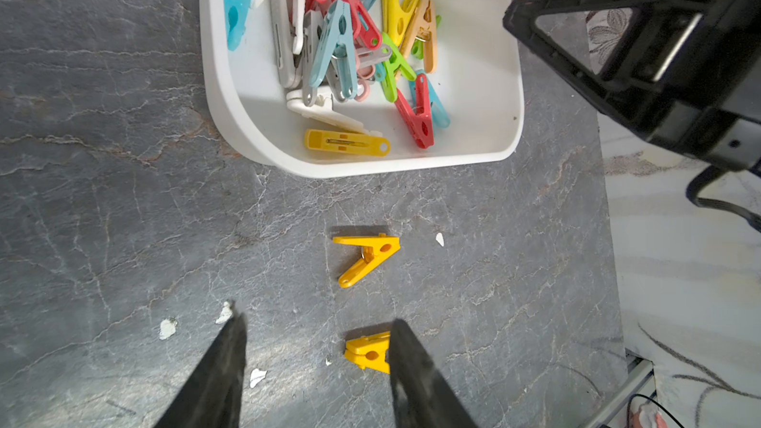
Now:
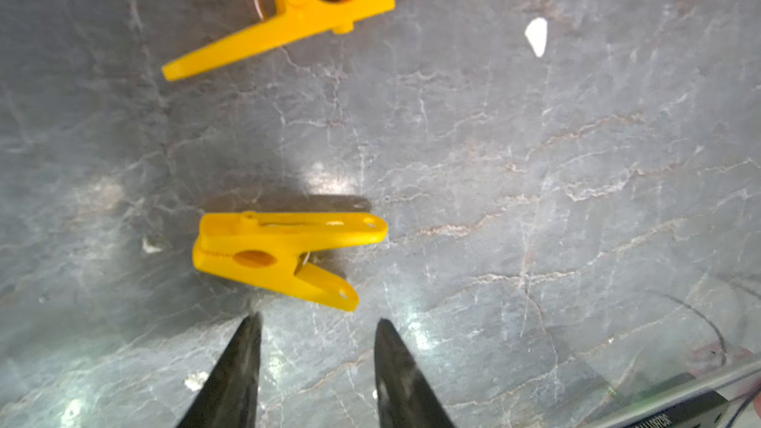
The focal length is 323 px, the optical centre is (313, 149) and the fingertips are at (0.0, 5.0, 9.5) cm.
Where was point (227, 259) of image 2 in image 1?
[363, 357]
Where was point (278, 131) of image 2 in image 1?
[366, 298]
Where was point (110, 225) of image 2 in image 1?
[316, 353]
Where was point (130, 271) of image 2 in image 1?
[321, 377]
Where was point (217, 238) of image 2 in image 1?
[359, 347]
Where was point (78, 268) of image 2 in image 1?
[305, 378]
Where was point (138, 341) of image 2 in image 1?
[322, 419]
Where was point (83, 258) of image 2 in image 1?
[307, 372]
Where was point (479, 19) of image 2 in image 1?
[420, 239]
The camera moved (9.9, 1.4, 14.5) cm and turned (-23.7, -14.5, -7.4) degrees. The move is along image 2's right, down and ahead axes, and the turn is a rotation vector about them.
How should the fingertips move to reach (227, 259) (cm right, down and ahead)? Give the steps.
Same point in image 1: (363, 357)
Lens distortion: small
Corrected for the turn = (363, 357) rotated by (23.7, 14.5, 7.4) degrees = (420, 216)
Shift in x = 420 − 227 = 193 px
Pixels from centre = 420 − 313 = 107 px
Depth = (focal length × move right − pixels from centre × move ahead) ÷ shift = (323 × 9.9 − 107 × 14.5) ÷ 193 = (3197.7 − 1551.5) ÷ 193 = 1646.2 ÷ 193 = 8.5 cm
Right of the camera ≈ -2.3 cm
Down from the camera ≈ 2.7 cm
From the fingertips = (right, down, depth) − fingertips = (-2.3, 2.7, 8.5) − (0.0, 5.0, 9.5) = (-2.3, -2.3, -1.0) cm
Between the fingers? no
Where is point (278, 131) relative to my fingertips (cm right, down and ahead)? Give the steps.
Same point in image 1: (366, 298)
Lens distortion: small
Corrected for the turn = (366, 298) rotated by (23.7, 14.5, 7.4) degrees = (435, 170)
Shift in x = 435 − 278 = 157 px
Pixels from centre = 435 − 313 = 122 px
Depth = (focal length × move right − pixels from centre × move ahead) ÷ shift = (323 × 9.9 − 122 × 14.5) ÷ 157 = (3197.7 − 1769) ÷ 157 = 1428.7 ÷ 157 = 9.1 cm
Right of the camera = (x − centre x) × depth ÷ focal length = (278 − 313) × 9.1 ÷ 323 = -1.0 cm
Down from the camera = (y − centre y) × depth ÷ focal length = (131 − 149) × 9.1 ÷ 323 = -0.5 cm
From the fingertips = (right, down, depth) − fingertips = (-1.0, -0.5, 9.1) − (0.0, 5.0, 9.5) = (-1.0, -5.5, -0.4) cm
Between the fingers? no
